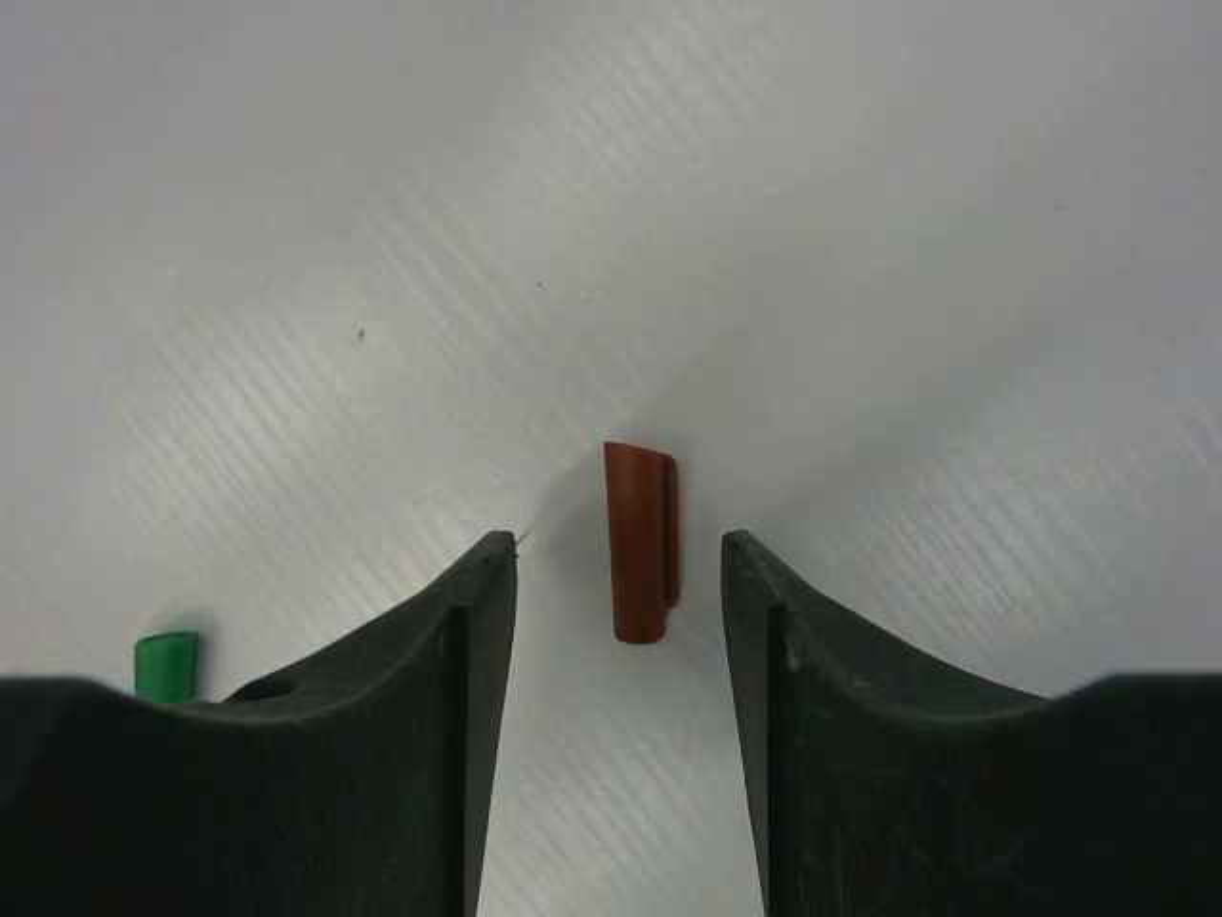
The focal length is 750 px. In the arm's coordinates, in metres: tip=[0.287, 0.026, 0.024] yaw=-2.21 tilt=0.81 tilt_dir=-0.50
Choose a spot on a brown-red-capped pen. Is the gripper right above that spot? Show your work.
Brown-red-capped pen: at (642, 476)
Going straight down, the gripper lands at: (619, 546)
Error right in the picture: about 0.005 m
Error up in the picture: about 0.014 m
Picture right, in the arm's axes = (cos(yaw), sin(yaw)) = (cos(-2.21), sin(-2.21)) = (-0.597, -0.803)
Picture up, in the arm's axes = (-sin(yaw), cos(yaw)) = (0.803, -0.597)
Move = error right * picture right + error up * picture up = 0.005 * (-0.597, -0.803) + 0.014 * (0.803, -0.597) = (0.008, -0.012) m
Goal = tip + move = (0.287, 0.026) + (0.008, -0.012) = (0.295, 0.014) m
Distance to move = sqrt(0.008^2 + (-0.012)^2) = 0.014 m
Lined up (within 0.02 m)? 0.014 < 0.02, so yes
